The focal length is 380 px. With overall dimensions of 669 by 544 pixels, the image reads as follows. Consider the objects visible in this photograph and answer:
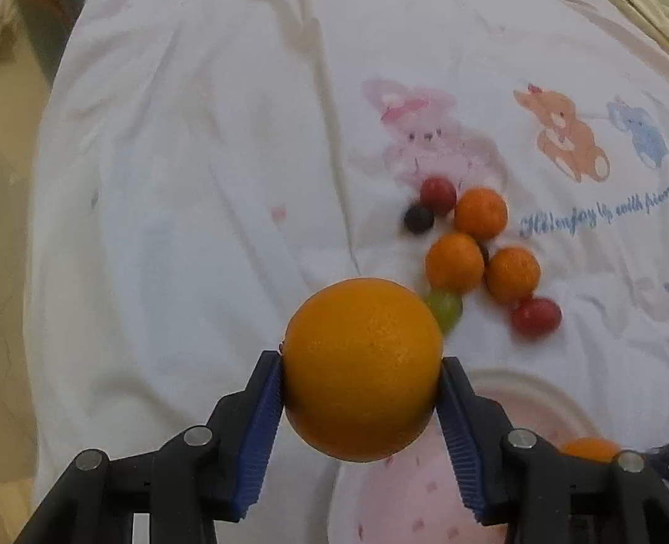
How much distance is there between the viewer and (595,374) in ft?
0.797

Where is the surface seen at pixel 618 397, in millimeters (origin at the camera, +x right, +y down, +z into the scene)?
(222, 101, 230)

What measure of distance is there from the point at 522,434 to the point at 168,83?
37.2 centimetres

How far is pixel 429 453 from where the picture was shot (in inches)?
8.64

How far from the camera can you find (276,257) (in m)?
0.254

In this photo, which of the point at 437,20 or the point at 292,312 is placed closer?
the point at 292,312

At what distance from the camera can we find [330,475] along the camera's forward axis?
0.199m

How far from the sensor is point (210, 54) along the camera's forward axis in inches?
13.02

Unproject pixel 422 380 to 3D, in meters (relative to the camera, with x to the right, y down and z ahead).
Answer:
(0.025, 0.031, 0.104)

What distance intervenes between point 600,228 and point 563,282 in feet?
0.277

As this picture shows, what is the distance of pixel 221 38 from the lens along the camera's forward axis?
344 mm

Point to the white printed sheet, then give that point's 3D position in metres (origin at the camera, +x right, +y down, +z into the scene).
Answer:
[233, 130], at (-0.084, -0.115, 0.292)

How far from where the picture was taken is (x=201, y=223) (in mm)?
252

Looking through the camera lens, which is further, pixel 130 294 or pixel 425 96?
pixel 425 96

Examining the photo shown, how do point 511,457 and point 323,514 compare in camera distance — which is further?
point 323,514

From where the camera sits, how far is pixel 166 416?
0.186 metres

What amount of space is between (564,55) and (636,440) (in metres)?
0.504

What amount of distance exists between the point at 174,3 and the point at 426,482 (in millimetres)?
543
